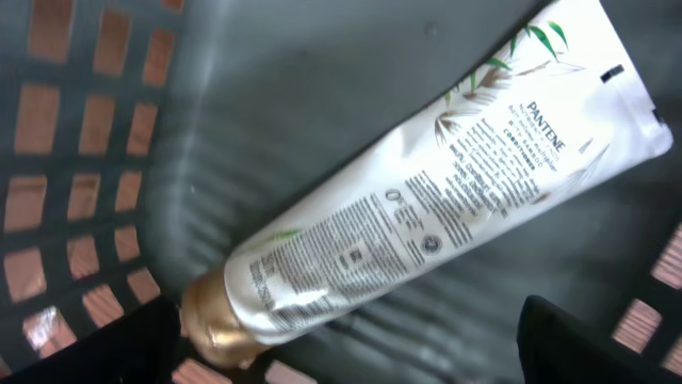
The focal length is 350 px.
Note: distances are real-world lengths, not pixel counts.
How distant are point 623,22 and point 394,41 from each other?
0.090 m

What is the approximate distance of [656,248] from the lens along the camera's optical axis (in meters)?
0.136

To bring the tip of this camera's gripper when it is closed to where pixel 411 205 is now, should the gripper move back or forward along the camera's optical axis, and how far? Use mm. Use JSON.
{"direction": "forward", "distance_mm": 44}

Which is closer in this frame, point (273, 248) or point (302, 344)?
point (273, 248)

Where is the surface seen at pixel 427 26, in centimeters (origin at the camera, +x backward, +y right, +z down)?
(-15.5, 3.9, -7.5)

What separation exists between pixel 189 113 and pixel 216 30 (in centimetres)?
4.5

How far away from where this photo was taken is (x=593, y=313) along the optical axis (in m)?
0.148

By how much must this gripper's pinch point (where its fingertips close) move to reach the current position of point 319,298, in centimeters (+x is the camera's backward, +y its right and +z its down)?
(-5.2, -0.9, 1.1)

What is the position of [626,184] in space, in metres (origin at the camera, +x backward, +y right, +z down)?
(-0.145, 0.120, -0.004)

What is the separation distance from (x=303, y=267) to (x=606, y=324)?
13.0 cm

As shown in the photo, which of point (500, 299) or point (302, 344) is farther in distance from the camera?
point (302, 344)

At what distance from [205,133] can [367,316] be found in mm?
130

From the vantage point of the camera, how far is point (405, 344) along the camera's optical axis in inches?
7.06

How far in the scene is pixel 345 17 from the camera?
163mm

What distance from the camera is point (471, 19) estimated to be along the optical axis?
0.151m

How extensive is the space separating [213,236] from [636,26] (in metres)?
0.217

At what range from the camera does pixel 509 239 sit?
0.528 feet

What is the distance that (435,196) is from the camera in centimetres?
13.7

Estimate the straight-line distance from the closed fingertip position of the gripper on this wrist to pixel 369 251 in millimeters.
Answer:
50

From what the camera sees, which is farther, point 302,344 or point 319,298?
point 302,344

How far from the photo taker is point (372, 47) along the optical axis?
16.3 cm

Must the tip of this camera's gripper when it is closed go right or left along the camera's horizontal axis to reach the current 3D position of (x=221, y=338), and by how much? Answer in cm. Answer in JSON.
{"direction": "left", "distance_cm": 5.3}

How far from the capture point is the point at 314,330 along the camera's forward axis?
0.190m

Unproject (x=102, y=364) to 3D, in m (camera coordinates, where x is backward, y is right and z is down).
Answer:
(-0.065, -0.045, 0.033)
